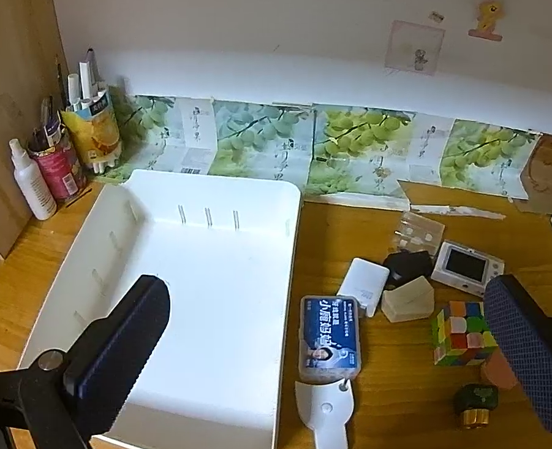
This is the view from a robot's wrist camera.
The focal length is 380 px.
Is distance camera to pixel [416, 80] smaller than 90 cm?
yes

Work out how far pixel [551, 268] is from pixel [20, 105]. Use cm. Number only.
80.1

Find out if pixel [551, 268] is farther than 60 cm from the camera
no

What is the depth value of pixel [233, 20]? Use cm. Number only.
44.5

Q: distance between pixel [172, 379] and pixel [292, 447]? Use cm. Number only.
13.8

